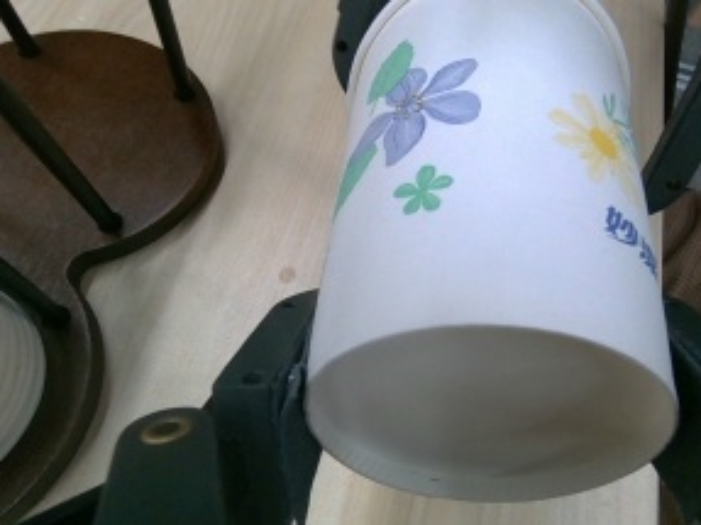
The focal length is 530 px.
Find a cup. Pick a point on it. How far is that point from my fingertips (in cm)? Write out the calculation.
Where the fingertips would meet: at (473, 323), depth ≈ 11.2 cm
Cup: at (492, 396), depth ≈ 7.1 cm
Forward = object depth − fingertip depth = 7.1 − 11.2 = -4.1 cm
Right of the fingertips ≈ -0.1 cm
Down from the fingertips ≈ 0.7 cm
Total distance = √(forward² + right² + down²) = √((-4.1)² + (-0.1)² + 0.7²) = 4.2 cm
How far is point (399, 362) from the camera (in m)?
0.067
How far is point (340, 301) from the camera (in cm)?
7.1
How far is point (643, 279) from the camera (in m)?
0.072
